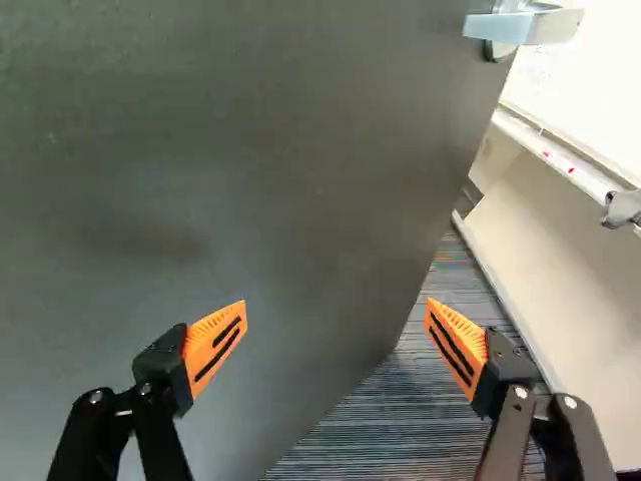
- Pick the nearer of the point at (174, 403) and the metal handle @ (520, 24). Answer in a sentence.
- When the point at (174, 403) and the metal handle @ (520, 24) are compared by distance to the camera, the closer is the point at (174, 403).
- How much deeper does the point at (448, 433) sit in the image than the point at (461, 37), in centimeters? Answer in a sentence.
- Along the optical axis, the point at (448, 433) lies beyond the point at (461, 37) by 59.8 cm.
- Depth of the rail @ (561, 161) from the viewer, in centimeters? Answer in a sentence.
- The camera sees the rail @ (561, 161) at a depth of 69.8 cm.
